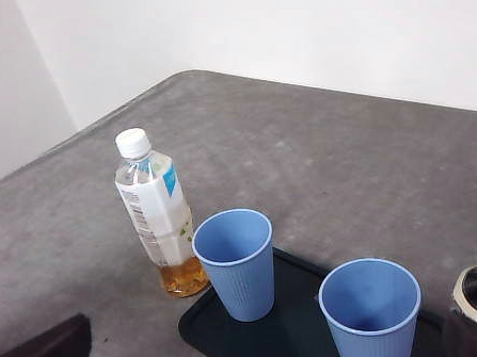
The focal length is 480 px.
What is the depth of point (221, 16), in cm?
98.6
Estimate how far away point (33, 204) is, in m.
0.81
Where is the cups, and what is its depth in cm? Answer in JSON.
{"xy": [236, 262], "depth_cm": 46.2}
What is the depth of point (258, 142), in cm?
83.2
